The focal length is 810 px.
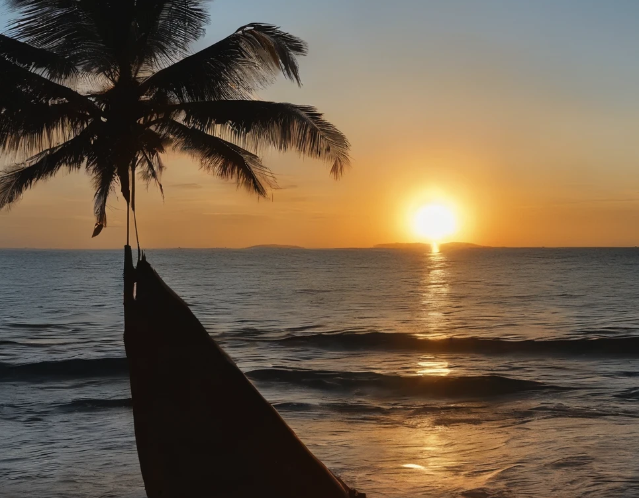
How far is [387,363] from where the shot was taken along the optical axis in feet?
90.6

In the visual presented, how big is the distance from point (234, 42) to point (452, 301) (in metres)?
51.4

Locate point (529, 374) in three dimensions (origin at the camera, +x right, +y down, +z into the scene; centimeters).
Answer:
(640, 384, 2446)

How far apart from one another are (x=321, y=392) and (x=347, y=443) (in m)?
7.17

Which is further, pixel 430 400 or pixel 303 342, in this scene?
pixel 303 342

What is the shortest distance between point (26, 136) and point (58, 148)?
37 centimetres

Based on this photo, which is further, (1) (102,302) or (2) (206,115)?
(1) (102,302)

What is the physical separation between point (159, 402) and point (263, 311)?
139 feet

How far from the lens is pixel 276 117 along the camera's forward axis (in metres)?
9.81

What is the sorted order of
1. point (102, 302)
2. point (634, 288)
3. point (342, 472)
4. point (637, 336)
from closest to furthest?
point (342, 472)
point (637, 336)
point (102, 302)
point (634, 288)

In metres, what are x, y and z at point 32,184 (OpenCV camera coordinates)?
(-3.48, -0.78, 10.05)

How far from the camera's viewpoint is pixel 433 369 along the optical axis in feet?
84.9

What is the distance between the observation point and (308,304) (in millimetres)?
55911

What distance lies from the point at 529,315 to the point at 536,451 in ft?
105

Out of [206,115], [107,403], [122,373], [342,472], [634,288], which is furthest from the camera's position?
[634,288]

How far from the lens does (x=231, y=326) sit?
40.6 metres

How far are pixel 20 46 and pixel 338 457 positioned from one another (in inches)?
326

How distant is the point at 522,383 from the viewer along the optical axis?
22.9 meters

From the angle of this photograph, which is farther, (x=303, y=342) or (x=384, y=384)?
(x=303, y=342)

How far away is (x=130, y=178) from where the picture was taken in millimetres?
8865

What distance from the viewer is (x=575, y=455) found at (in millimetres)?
13103

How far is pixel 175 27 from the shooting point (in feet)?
32.4

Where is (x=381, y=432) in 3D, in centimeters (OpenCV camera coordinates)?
(127, 371, 1634)
